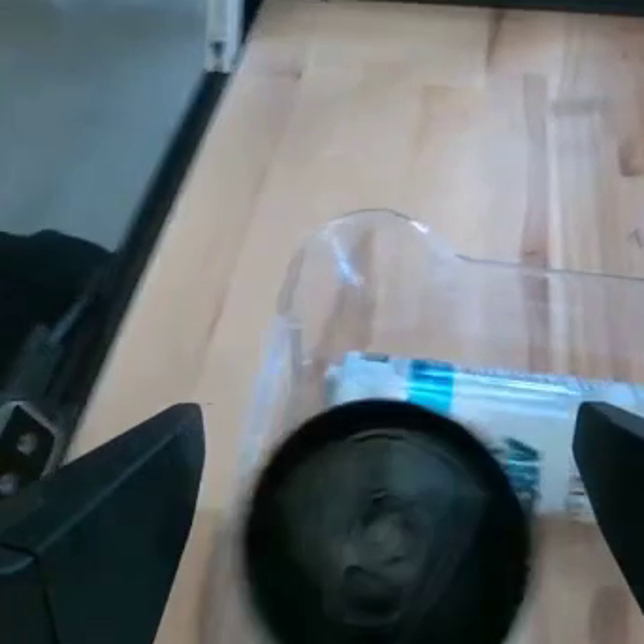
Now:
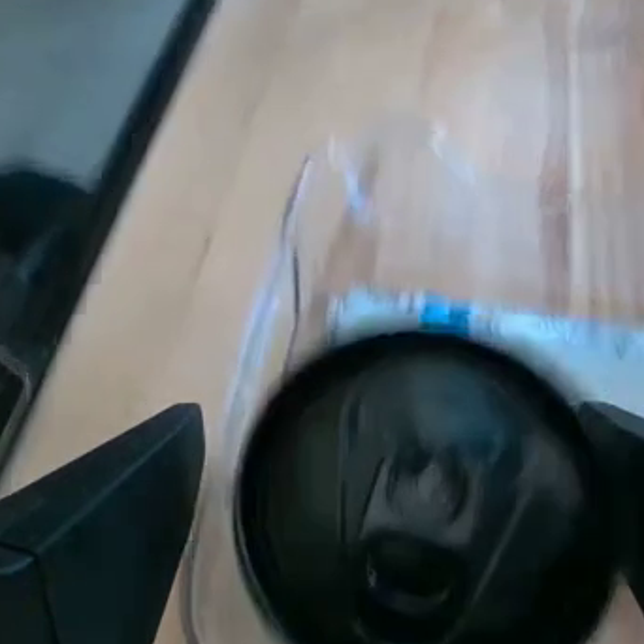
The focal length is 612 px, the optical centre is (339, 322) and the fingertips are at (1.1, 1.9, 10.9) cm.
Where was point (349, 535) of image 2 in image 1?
[328, 572]
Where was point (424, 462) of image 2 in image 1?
[384, 514]
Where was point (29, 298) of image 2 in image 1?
[60, 362]
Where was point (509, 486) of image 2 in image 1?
[450, 535]
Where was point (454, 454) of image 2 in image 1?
[410, 508]
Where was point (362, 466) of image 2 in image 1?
[341, 516]
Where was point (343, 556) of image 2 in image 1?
[322, 588]
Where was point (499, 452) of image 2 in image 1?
[445, 508]
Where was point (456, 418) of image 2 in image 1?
[414, 479]
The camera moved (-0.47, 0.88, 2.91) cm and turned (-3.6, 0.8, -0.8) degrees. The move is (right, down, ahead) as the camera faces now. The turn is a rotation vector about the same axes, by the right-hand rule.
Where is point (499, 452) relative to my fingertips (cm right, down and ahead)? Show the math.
Match in image 1: (445, 508)
Lens distortion: small
Corrected for the turn = (445, 508) rotated by (3.6, -0.8, 0.8) degrees = (432, 468)
Shift in x = 432 - 499 = -67 px
Pixels from centre = 432 - 339 = 93 px
Depth = (focal length * move right - pixels from centre * move ahead) / shift = (612 * (-0.47) - 93 * 2.91) / (-67) = (-287.64 - 270.63) / (-67) = -558.27 / (-67) = 8.3 cm
Right of the camera = (x - centre x) * depth / focal length = (499 - 339) * 8.3 / 612 = 2.2 cm
Down from the camera = (y - centre y) * depth / focal length = (452 - 322) * 8.3 / 612 = 1.8 cm
From the fingertips = (right, down, depth) - fingertips = (2.2, 1.8, 8.3) - (1.1, 1.9, 10.9) = (1.1, -0.1, -2.6) cm
Between the fingers? yes
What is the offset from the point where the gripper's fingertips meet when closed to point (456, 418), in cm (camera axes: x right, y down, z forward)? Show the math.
Match in image 1: (414, 479)
Lens distortion: small
Corrected for the turn = (414, 479) rotated by (3.6, -0.8, 0.8) degrees = (402, 439)
Shift in x = 402 - 456 = -54 px
Pixels from centre = 402 - 339 = 63 px
Depth = (focal length * move right - pixels from centre * move ahead) / shift = (612 * (-0.47) - 63 * 2.91) / (-54) = (-287.64 - 183.33) / (-54) = -470.97 / (-54) = 8.7 cm
Right of the camera = (x - centre x) * depth / focal length = (456 - 339) * 8.7 / 612 = 1.7 cm
Down from the camera = (y - centre y) * depth / focal length = (418 - 322) * 8.7 / 612 = 1.4 cm
From the fingertips = (right, down, depth) - fingertips = (1.7, 1.4, 8.7) - (1.1, 1.9, 10.9) = (0.6, -0.5, -2.2) cm
Between the fingers? maybe
